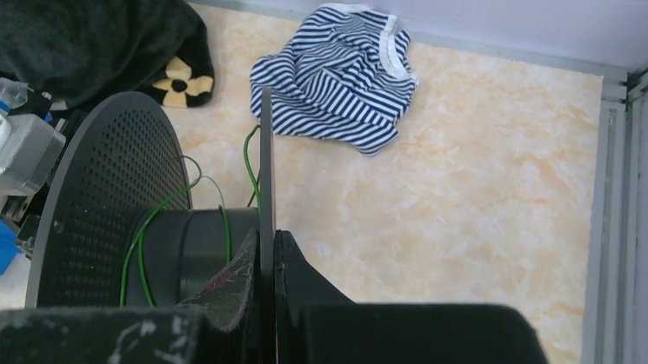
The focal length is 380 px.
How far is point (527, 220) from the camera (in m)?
0.47
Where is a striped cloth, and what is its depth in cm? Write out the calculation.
Position in the image: (338, 76)
Edges: (266, 56), (412, 92)
Size in pixels = √((412 − 266)² + (92 − 56)²) = 150 px
True size ≈ 21.5 cm
Distance = focal length × true size ÷ size in pixels = 380 × 21.5 ÷ 150 = 54.5 cm
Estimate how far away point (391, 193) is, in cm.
50.2
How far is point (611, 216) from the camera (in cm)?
47.2
